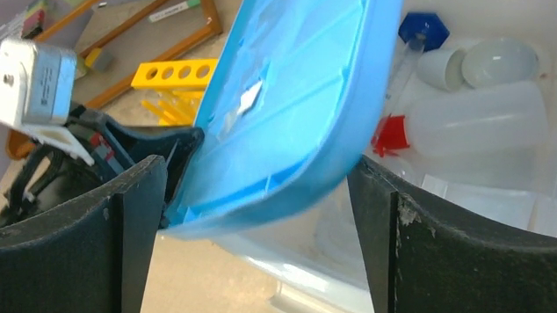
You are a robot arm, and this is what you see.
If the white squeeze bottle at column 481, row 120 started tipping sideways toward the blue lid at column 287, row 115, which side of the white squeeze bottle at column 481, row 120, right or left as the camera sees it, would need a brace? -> left
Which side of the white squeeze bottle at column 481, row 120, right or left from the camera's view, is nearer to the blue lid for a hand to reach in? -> left
